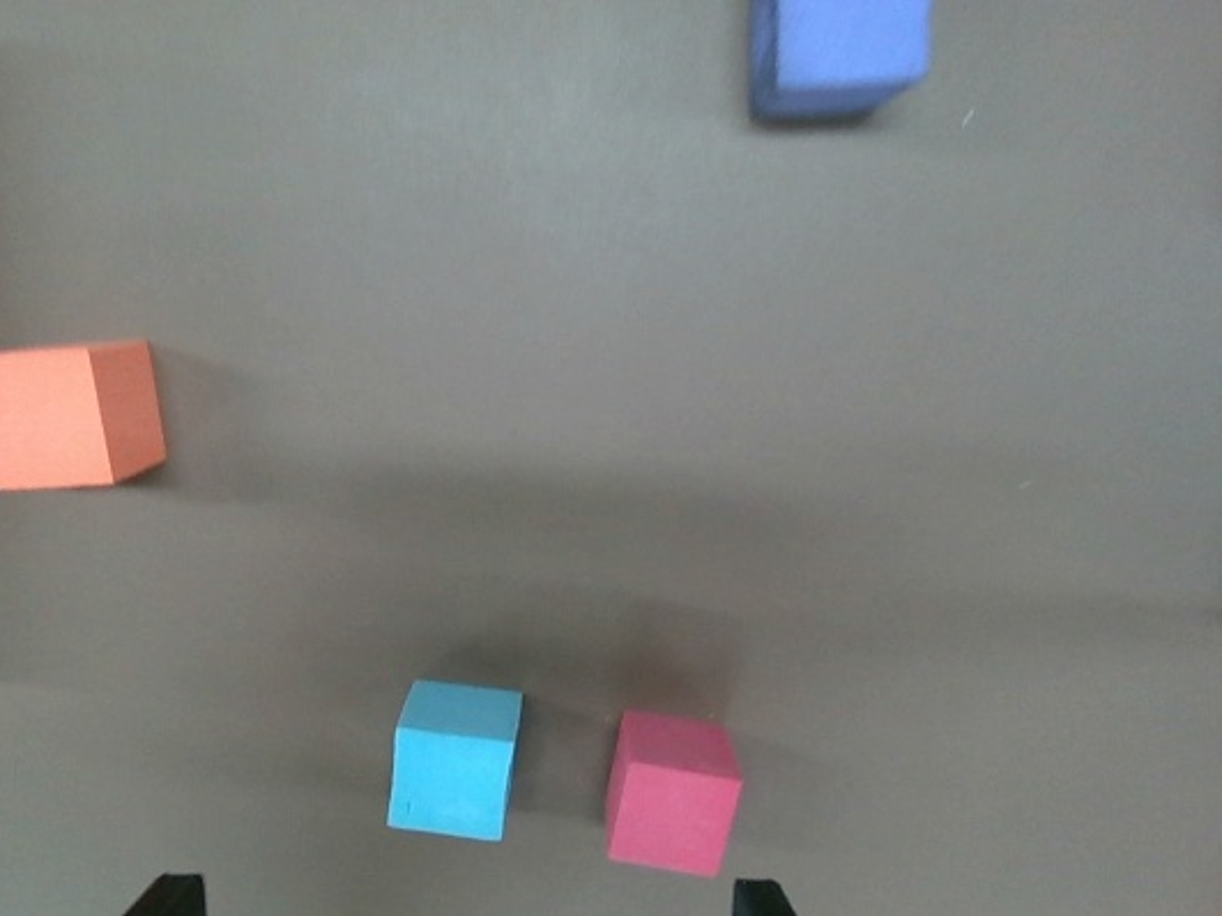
Seen from the camera, the blue block at (459,730) lies at a depth of 46 cm.
The blue block at (459,730) has a width of 6 cm.
